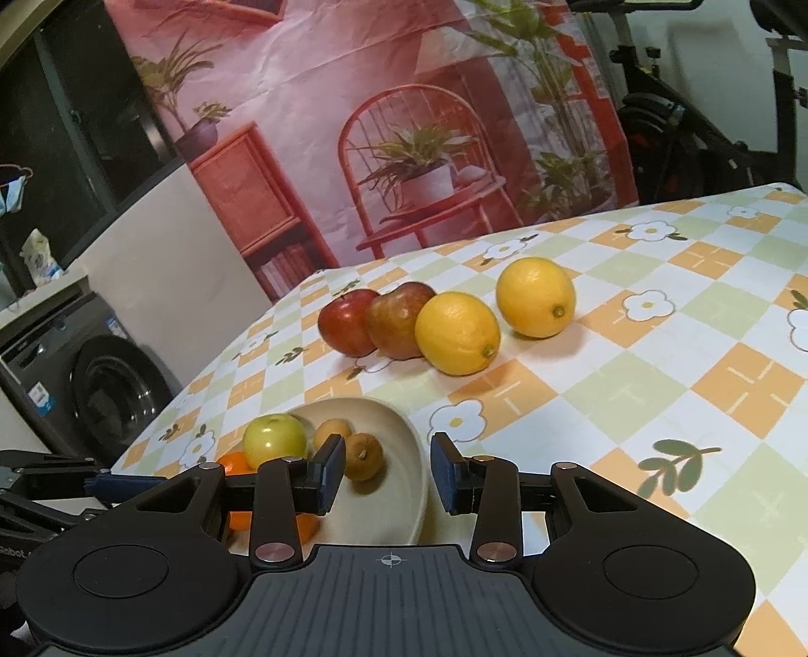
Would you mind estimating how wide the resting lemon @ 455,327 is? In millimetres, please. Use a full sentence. The width of the resting lemon @ 455,327 is 60 millimetres.
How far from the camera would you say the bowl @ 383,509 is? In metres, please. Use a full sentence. Relative to the camera, the bowl @ 383,509 sits at a depth of 0.196 metres.
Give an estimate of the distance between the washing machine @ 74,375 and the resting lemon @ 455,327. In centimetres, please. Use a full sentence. Taking depth into account, the washing machine @ 74,375 and the resting lemon @ 455,327 are 115.2 centimetres apart.
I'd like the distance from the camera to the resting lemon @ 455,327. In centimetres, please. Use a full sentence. The distance between the lens and the resting lemon @ 455,327 is 24.0 centimetres.
